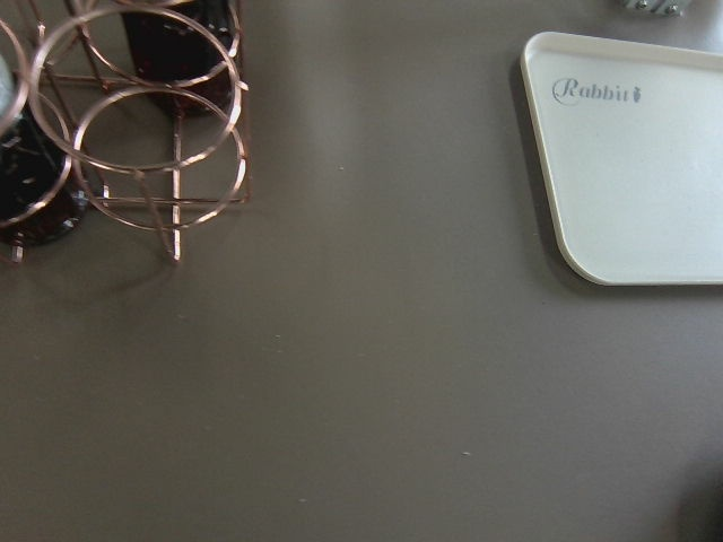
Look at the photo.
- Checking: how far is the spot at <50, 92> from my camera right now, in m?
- ~0.347 metres
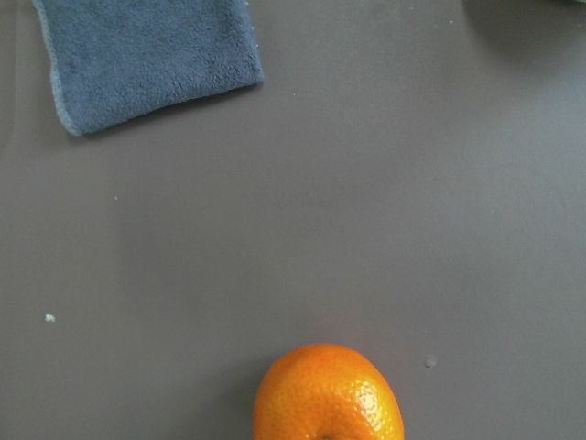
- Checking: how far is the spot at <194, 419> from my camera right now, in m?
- ~0.240 metres
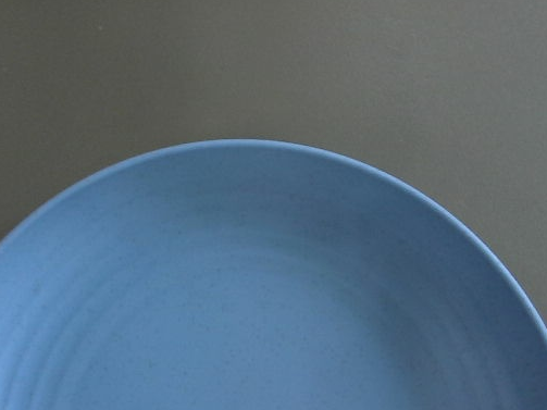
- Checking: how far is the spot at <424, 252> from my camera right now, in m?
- ~0.182 metres
